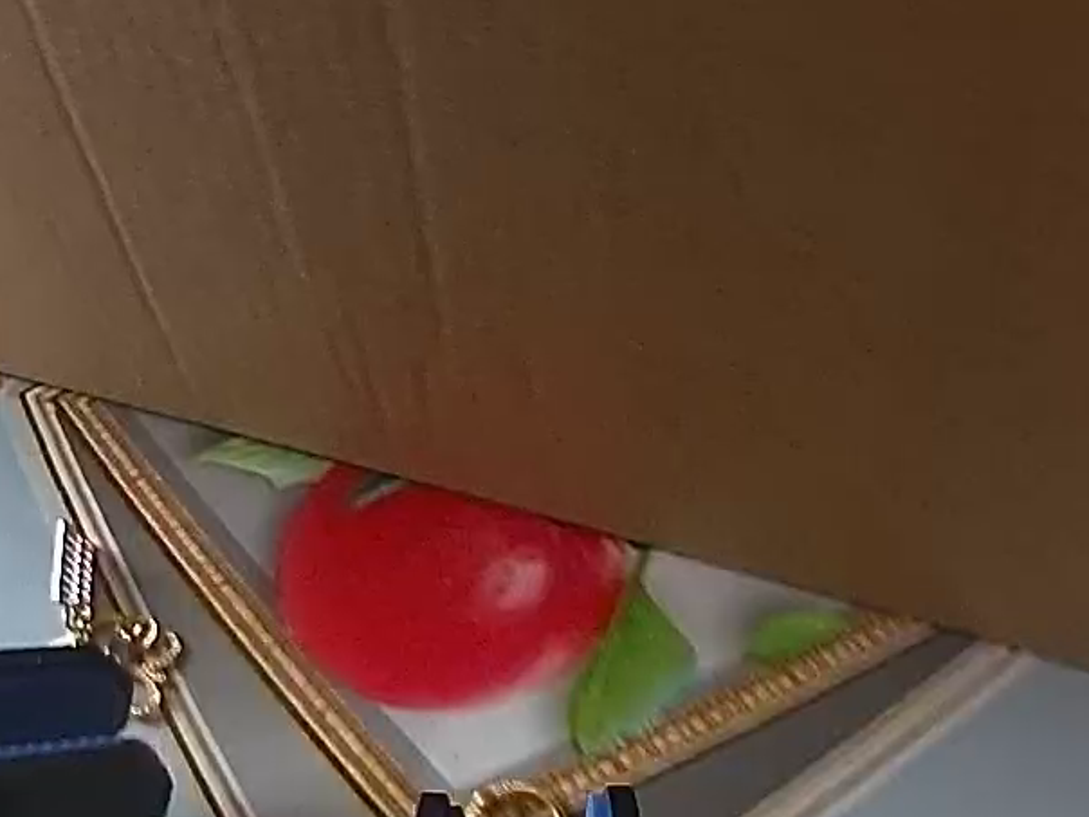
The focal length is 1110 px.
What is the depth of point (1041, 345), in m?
0.099
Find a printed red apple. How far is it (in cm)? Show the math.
Pixel: (433, 601)
Edges: (278, 560), (591, 645)
Span in pixels = √((591 - 278)² + (645 - 560)²) = 324 px
Physical span ≈ 4.7 cm
Depth = focal length · physical span / span in pixels = 1110 · 4.7 / 324 = 16.1 cm
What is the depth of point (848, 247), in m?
0.099
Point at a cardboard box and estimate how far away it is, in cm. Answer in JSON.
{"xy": [794, 71], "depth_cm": 8.5}
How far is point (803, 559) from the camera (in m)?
0.144
